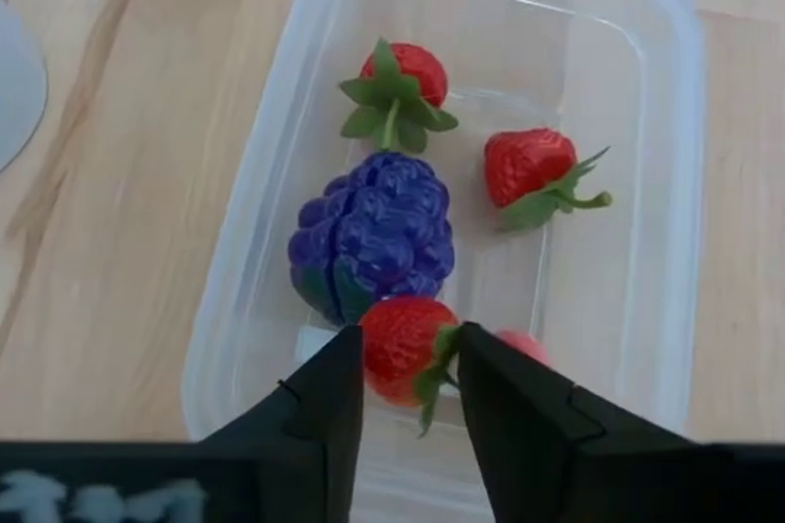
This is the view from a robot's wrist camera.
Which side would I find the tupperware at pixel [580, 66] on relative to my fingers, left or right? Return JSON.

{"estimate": "right"}

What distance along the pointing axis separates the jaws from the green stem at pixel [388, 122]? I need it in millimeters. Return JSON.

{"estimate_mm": 71}

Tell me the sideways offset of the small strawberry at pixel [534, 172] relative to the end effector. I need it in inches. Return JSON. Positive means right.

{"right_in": 1.8}

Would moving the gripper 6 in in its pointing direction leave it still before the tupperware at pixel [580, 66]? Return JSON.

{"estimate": false}

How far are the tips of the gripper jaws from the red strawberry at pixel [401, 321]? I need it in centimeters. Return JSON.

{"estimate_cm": 0.8}

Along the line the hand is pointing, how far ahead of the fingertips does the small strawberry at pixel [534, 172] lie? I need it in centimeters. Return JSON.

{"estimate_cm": 6.2}

